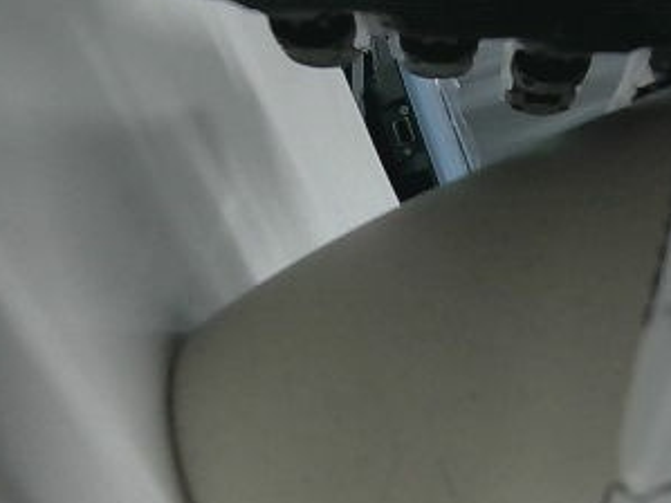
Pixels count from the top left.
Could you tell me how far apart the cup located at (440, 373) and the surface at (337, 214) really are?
20.2cm
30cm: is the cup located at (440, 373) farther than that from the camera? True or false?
False
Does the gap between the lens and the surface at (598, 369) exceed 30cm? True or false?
False
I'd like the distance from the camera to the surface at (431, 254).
15.6cm
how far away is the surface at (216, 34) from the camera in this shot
28.6cm
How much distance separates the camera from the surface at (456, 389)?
15.0cm
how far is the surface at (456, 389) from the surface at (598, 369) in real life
2.1cm
